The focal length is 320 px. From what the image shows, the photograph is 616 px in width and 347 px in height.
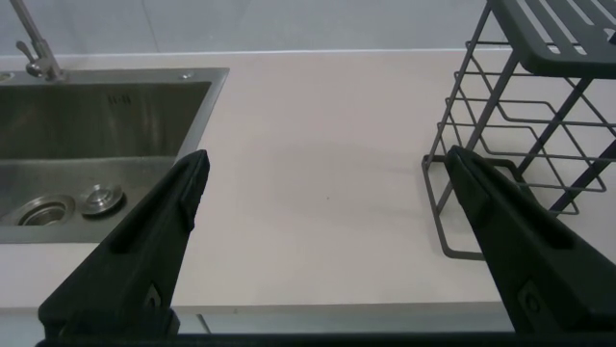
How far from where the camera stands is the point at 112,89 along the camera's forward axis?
1.995 ft

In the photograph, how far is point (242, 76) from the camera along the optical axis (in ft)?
1.992

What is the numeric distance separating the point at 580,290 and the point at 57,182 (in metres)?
0.826

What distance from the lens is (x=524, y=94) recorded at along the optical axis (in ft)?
1.736

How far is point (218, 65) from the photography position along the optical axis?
2.135 feet

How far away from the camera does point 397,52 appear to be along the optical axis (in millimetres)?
669

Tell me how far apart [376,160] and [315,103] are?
168mm

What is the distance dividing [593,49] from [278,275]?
28.3 centimetres

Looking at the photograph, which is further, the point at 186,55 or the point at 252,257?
the point at 186,55

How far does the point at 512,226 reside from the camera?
0.087 m

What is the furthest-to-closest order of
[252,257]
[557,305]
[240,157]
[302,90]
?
[302,90]
[240,157]
[252,257]
[557,305]

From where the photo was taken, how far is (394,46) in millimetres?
692

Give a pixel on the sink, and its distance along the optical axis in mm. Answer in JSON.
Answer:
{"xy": [96, 125], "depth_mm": 651}

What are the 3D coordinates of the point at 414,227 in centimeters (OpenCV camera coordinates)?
(11.8, 5.4, 33.4)

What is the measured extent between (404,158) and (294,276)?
0.223 metres

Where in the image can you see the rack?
[526,125]

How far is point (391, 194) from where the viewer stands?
0.370 m

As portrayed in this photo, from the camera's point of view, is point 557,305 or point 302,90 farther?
point 302,90

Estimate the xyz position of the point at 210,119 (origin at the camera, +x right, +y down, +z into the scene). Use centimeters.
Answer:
(-15.0, -9.3, 49.8)
